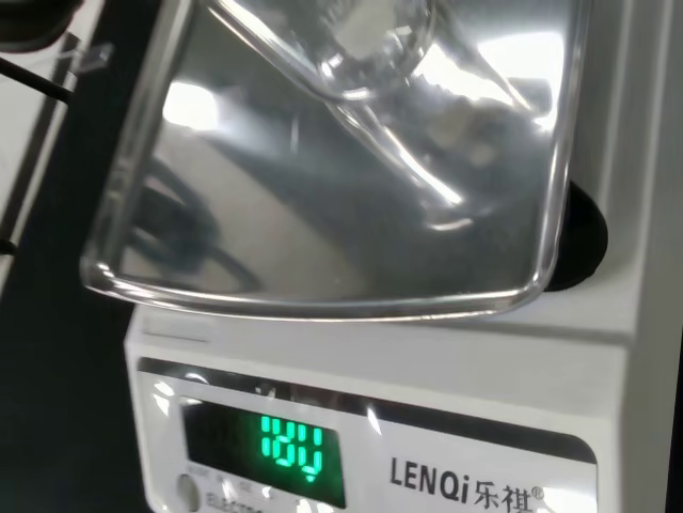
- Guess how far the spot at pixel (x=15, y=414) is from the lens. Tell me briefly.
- The camera is 40.9 centimeters from the spot at pixel (x=15, y=414).
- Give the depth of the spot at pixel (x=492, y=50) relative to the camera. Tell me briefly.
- Roughly 17.7 centimeters from the viewpoint.
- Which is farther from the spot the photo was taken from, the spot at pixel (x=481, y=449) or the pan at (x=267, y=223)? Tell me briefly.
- The pan at (x=267, y=223) is the farther one.
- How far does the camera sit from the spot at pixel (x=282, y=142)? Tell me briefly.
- Around 22.1 centimeters.
